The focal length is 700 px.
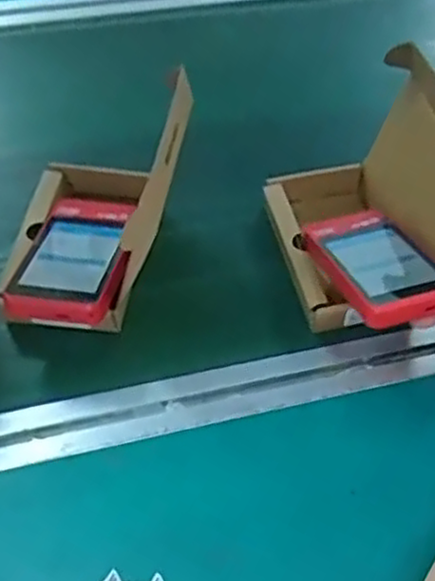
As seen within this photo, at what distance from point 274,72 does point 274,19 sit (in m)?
0.058

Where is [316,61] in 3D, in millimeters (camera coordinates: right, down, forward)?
(99, -216, 714)

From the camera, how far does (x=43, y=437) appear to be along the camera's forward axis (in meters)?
0.455

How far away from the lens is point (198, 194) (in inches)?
23.88

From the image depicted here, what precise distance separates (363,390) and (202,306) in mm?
133

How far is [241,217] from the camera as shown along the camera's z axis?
0.585 m

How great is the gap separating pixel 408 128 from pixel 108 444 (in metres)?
0.299

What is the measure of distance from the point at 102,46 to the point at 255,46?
0.141 metres

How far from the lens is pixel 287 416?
1.482 feet

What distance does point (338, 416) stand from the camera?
1.478ft

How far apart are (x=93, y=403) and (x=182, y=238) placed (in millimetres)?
155

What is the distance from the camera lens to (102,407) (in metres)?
0.466

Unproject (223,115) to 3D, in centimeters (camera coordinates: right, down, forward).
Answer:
(0.9, -15.6, 68.5)

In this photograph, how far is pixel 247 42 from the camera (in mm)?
707

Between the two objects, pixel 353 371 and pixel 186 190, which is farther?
pixel 186 190

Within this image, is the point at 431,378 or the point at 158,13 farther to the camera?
the point at 158,13

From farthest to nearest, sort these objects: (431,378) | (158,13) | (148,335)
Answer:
(158,13) → (148,335) → (431,378)

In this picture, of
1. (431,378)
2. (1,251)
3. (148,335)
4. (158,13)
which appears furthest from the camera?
(158,13)

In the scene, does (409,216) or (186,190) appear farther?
(186,190)

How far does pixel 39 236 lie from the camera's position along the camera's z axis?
535mm

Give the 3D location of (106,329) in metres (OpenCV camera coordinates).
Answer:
(-0.074, 0.029, 0.499)

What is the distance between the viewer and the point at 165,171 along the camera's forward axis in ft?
1.497

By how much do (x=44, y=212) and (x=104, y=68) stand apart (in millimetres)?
215
